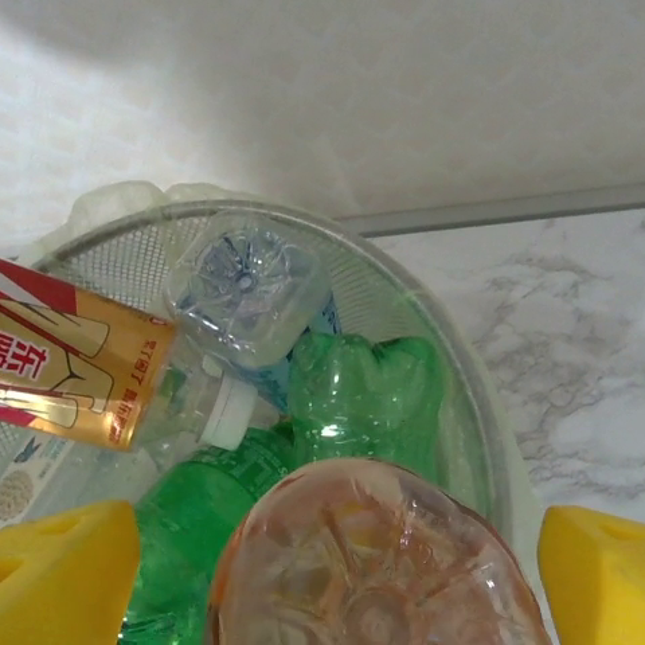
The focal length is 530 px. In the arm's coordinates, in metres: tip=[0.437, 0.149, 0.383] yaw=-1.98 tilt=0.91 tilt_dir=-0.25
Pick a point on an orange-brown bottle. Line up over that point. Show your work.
Orange-brown bottle: pixel (355, 554)
Going straight down, the gripper lands at: (348, 535)
Gap right in the picture: about 0.002 m
Gap up in the picture: about -0.004 m
Picture right, in the arm's axes = (cos(yaw), sin(yaw)) = (cos(-1.98), sin(-1.98)) = (-0.398, -0.917)
Picture up, in the arm's axes = (-sin(yaw), cos(yaw)) = (0.917, -0.398)
Move = gap right * picture right + gap up * picture up = 0.002 * (-0.398, -0.917) + (-0.004) * (0.917, -0.398) = (-0.004, 0.000) m
Target = tip + move = (0.437, 0.149) + (-0.004, 0.000) = (0.433, 0.149) m
Distance to move = sqrt((-0.004)^2 + 0.000^2) = 0.004 m
Lined up already (within 0.02 m)? 0.004 < 0.02, so yes
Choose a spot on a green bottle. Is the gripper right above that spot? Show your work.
Green bottle: pixel (364, 399)
Going straight down, the gripper lands at: (348, 535)
Gap right in the picture: about -0.008 m, ignoring height (the point only appears right of the landing spot because of the viewpoint)
Gap up in the picture: about 0.052 m
Picture right, in the arm's axes = (cos(yaw), sin(yaw)) = (cos(-1.98), sin(-1.98)) = (-0.398, -0.917)
Picture up, in the arm's axes = (-sin(yaw), cos(yaw)) = (0.917, -0.398)
Move = gap right * picture right + gap up * picture up = -0.008 * (-0.398, -0.917) + 0.052 * (0.917, -0.398) = (0.051, -0.013) m
Target = tip + move = (0.437, 0.149) + (0.051, -0.013) = (0.488, 0.136) m
Distance to move = sqrt(0.051^2 + (-0.013)^2) = 0.053 m
Lined up (within 0.02 m)? 0.053 >= 0.02, so no
